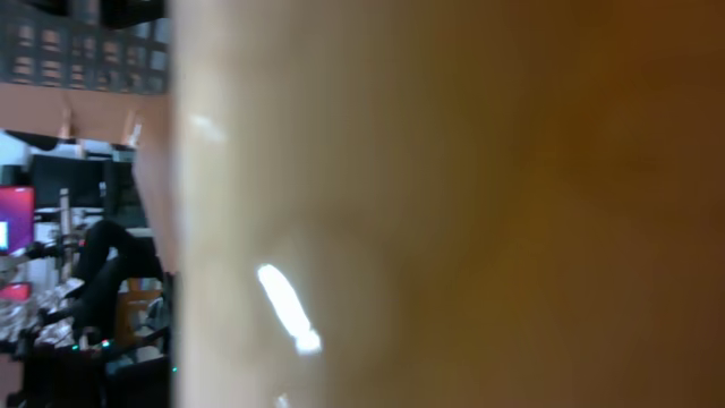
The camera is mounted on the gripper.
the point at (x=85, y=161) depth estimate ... 322.5cm
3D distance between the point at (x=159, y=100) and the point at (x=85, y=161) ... 332.7cm
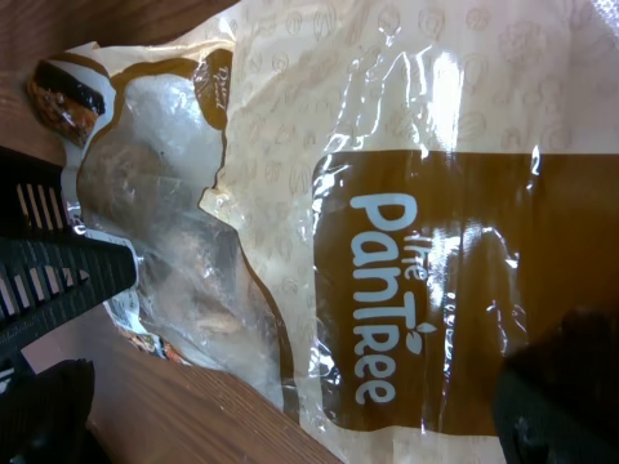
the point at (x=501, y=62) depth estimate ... 7.7cm
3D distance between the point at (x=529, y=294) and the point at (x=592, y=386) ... 2.4cm
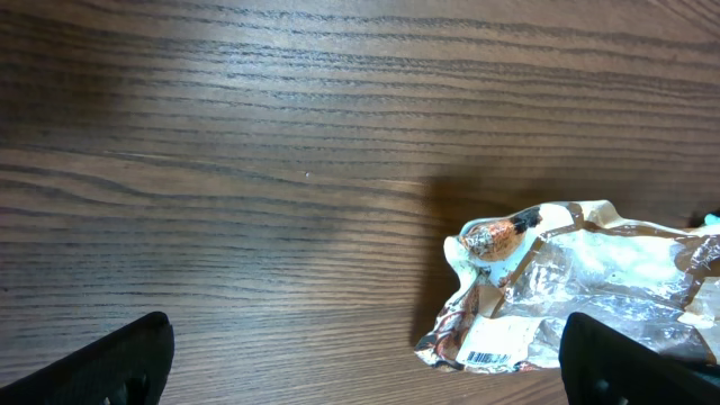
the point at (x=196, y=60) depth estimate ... 12.7cm
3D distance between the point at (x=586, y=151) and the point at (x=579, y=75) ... 5.0cm
